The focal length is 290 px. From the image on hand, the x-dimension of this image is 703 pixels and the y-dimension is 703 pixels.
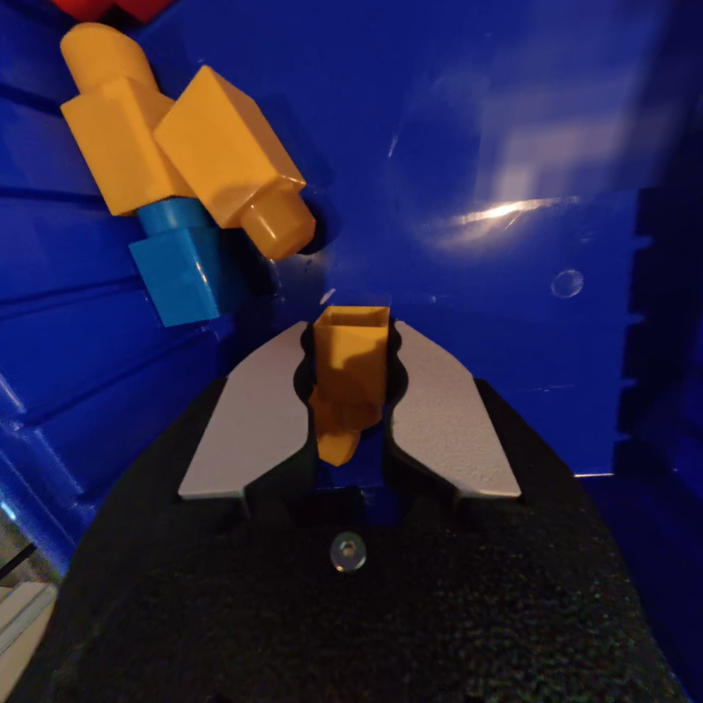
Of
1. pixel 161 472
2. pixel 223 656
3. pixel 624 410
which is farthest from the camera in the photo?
pixel 624 410

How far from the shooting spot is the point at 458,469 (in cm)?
6.6

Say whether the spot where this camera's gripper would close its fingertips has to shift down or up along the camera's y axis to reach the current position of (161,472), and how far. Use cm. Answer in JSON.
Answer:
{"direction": "down", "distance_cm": 3.8}

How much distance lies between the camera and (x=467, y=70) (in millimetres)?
110

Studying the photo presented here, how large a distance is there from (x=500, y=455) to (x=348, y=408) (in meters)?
0.07

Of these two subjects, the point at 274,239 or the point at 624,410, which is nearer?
the point at 274,239

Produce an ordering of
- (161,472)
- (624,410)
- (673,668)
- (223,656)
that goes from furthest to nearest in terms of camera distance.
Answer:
(624,410), (673,668), (161,472), (223,656)

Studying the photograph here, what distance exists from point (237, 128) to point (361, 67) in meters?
0.06

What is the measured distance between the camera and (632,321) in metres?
0.13

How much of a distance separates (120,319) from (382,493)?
0.17 m

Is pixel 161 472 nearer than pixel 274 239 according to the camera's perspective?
Yes

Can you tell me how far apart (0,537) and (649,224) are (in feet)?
10.50

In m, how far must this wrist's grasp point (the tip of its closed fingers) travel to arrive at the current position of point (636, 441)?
0.16

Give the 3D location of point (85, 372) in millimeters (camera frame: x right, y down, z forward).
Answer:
(-97, 8, 108)

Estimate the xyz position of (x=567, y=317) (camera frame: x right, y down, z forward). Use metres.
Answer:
(0.101, -0.016, 0.138)

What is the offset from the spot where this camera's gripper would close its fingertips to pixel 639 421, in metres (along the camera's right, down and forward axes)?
(0.149, 0.048, 0.009)

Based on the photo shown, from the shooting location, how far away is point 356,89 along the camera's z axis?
117 mm

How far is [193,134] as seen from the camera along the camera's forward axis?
0.337ft

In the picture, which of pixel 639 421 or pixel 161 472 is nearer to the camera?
pixel 161 472

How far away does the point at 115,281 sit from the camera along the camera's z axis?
123 millimetres

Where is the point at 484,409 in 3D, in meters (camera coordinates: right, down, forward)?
(0.037, 0.016, 0.081)

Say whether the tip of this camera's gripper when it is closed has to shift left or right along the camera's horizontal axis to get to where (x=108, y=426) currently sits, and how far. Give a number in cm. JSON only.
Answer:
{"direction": "left", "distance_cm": 9.2}

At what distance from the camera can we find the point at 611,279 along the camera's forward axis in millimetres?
129

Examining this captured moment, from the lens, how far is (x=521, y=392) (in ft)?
0.51

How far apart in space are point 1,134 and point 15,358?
0.07 metres

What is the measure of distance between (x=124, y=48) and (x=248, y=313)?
4.25 inches

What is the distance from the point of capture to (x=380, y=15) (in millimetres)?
108
